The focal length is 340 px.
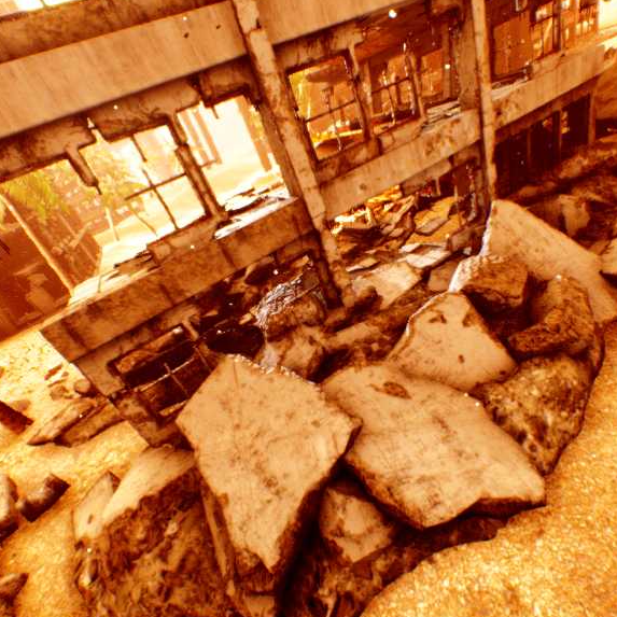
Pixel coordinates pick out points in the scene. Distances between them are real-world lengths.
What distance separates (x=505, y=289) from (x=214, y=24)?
652cm

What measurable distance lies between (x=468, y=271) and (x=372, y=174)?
9.26 ft

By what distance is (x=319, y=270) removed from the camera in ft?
24.3

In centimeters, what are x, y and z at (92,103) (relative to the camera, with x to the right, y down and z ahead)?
(-295, -279, 486)

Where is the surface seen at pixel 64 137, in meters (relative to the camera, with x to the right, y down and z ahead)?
(-3.35, -2.35, 4.90)

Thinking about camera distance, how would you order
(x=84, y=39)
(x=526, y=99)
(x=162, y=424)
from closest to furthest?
(x=84, y=39) → (x=162, y=424) → (x=526, y=99)

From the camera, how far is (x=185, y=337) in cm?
1012

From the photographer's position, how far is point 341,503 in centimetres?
465

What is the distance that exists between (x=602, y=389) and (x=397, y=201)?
33.1 ft

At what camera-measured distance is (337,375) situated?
6334 millimetres

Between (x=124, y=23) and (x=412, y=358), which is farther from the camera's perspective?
(x=412, y=358)

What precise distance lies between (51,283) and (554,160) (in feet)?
126

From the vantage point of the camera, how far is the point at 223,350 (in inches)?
381

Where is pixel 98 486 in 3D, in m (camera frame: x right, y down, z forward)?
(-4.56, 3.87, 7.59)

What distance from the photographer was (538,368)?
18.7 feet

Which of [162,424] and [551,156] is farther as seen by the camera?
[551,156]

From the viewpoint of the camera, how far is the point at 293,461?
16.0ft

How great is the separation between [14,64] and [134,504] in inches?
258

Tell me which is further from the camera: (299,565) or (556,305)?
(556,305)

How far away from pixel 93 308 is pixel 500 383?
6858mm

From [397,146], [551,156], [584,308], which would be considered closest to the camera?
[584,308]

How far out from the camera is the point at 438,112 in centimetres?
1006

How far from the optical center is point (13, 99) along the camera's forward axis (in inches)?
177
